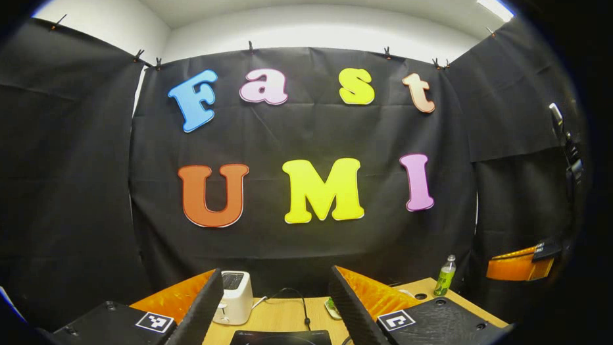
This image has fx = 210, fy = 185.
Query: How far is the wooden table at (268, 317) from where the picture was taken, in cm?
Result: 54.6 cm
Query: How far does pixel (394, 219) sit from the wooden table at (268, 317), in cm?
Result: 68.2 cm
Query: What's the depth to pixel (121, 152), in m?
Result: 0.664 m
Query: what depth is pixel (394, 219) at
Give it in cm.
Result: 85.7 cm
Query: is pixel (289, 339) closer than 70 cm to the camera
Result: yes
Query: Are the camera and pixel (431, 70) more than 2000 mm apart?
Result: no
